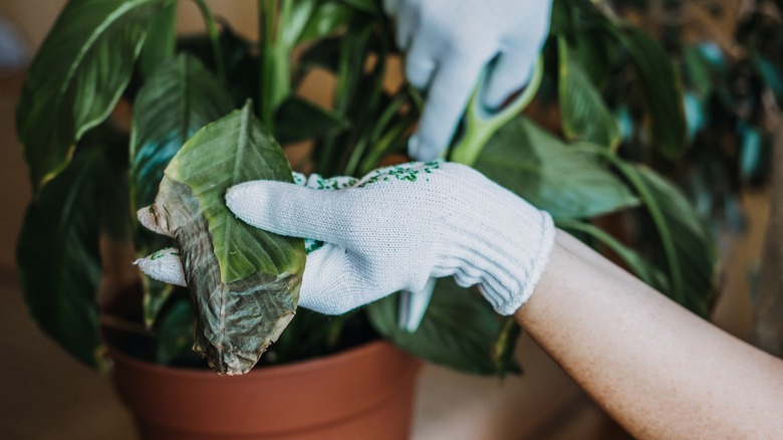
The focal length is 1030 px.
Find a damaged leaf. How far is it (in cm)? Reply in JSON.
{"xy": [228, 245], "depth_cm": 51.7}
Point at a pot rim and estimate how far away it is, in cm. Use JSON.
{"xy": [264, 370], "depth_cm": 65.7}
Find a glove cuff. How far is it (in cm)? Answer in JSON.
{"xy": [529, 274], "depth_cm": 56.3}
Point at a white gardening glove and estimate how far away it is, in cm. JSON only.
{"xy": [403, 234], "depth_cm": 52.6}
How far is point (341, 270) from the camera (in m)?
0.546
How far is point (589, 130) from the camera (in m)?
0.796
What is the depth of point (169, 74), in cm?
64.1
